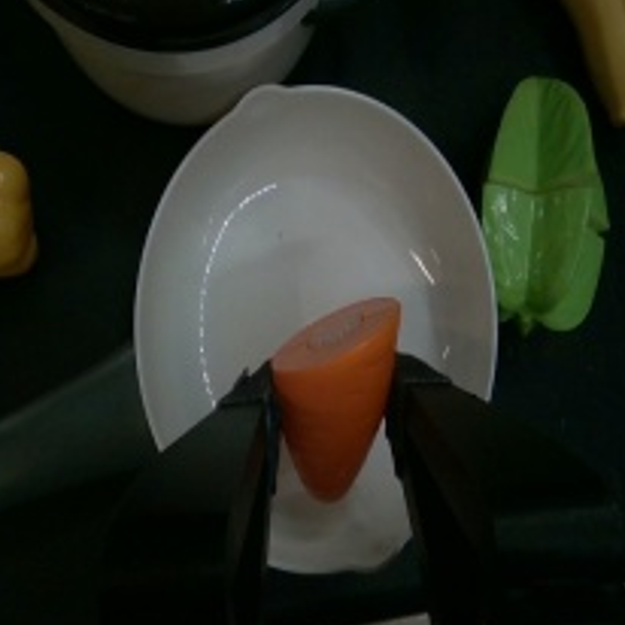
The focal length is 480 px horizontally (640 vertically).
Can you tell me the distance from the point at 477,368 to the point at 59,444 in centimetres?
13.6

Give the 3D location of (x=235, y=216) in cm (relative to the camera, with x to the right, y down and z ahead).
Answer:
(-2.6, -2.4, 16.0)

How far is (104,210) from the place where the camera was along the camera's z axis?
6.50 inches

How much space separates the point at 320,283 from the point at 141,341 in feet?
0.196

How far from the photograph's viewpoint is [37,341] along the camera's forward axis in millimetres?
158

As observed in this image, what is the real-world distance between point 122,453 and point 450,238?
11.9cm

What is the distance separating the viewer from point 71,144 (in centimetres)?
16.6

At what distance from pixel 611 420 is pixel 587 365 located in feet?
0.059

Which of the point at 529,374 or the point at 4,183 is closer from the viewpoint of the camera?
the point at 4,183

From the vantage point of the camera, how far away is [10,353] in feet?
0.513

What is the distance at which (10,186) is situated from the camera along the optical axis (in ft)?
0.451

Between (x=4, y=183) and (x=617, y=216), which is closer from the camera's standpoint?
(x=4, y=183)

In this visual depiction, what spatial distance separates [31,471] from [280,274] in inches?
3.76

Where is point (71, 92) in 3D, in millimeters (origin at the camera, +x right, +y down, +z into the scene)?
(-85, -58, 167)

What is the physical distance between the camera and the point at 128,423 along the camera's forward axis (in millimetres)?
159

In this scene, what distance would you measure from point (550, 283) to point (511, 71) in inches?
2.87

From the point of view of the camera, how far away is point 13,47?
16.6 cm

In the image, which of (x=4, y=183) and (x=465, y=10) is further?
(x=465, y=10)

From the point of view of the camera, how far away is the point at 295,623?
0.548 ft

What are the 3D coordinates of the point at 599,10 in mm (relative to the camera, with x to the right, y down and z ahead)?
(98, -78, 164)

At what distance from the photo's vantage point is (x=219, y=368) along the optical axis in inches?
6.27
